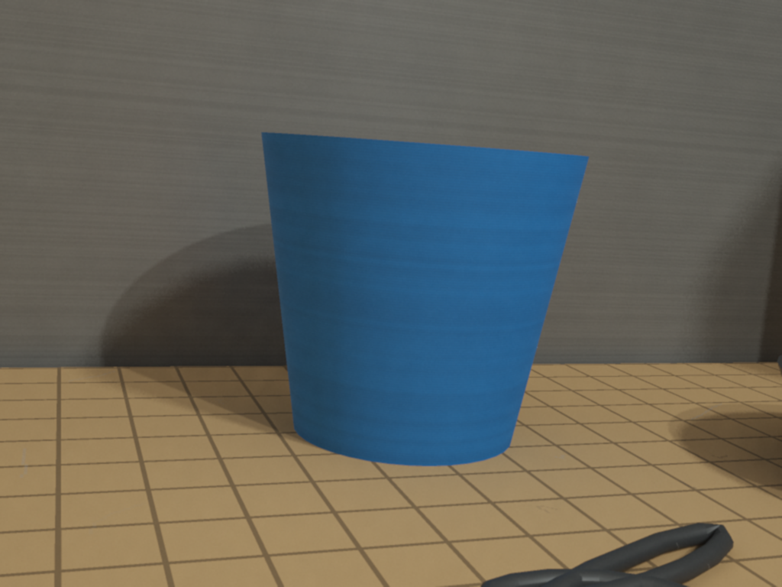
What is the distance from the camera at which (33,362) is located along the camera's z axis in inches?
12.17

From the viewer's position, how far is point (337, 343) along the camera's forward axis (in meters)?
0.227

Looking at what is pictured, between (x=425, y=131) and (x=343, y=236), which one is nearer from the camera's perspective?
(x=343, y=236)

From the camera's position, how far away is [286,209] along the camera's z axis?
22.9cm

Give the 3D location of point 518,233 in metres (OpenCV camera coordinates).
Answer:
(0.030, -0.014, 0.220)

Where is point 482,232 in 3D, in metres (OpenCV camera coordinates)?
(0.021, -0.014, 0.215)

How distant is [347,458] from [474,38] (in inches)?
6.93

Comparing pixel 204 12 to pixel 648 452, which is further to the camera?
pixel 204 12

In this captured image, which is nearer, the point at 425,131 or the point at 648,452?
the point at 648,452

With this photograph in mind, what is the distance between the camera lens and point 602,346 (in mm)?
380

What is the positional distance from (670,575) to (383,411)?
3.16 inches

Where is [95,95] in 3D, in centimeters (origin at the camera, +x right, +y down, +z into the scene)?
(-9.5, -6.3, 30.2)

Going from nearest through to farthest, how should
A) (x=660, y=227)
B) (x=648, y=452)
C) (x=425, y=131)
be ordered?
(x=648, y=452), (x=425, y=131), (x=660, y=227)

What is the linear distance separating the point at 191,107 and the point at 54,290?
75 millimetres

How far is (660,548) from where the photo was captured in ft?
0.608

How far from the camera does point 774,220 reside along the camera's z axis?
39.8cm

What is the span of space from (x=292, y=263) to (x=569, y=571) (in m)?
0.103

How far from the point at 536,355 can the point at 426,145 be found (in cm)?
18.1

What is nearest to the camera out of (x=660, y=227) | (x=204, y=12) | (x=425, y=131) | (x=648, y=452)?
(x=648, y=452)

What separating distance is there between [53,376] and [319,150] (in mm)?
128

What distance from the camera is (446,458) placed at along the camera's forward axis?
0.233 meters

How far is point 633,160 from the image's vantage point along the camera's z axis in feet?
1.216

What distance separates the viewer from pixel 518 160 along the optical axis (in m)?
0.213
